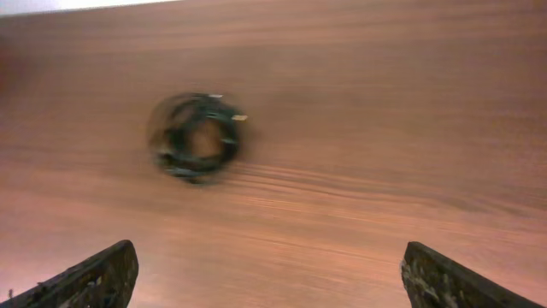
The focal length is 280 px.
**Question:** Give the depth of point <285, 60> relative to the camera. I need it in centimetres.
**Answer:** 48.6 cm

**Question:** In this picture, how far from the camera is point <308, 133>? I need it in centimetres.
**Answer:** 41.7 cm

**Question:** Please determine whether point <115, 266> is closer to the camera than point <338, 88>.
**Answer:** Yes

